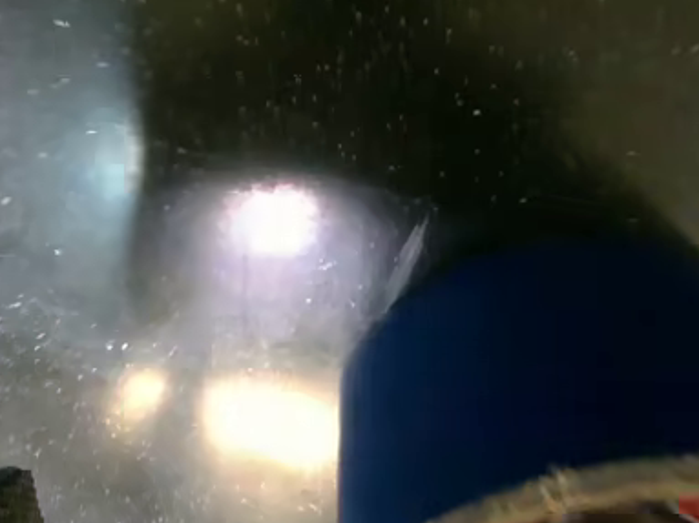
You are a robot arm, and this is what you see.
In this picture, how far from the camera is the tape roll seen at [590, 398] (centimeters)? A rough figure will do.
Approx. 7 cm.

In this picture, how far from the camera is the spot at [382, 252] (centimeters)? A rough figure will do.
Approx. 11 cm.

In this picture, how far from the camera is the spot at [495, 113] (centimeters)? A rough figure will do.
Approx. 10 cm.

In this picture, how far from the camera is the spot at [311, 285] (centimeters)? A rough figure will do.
Approx. 11 cm.

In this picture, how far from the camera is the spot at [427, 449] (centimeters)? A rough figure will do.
Approx. 8 cm.

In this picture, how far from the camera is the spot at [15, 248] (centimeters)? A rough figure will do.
Approx. 11 cm.

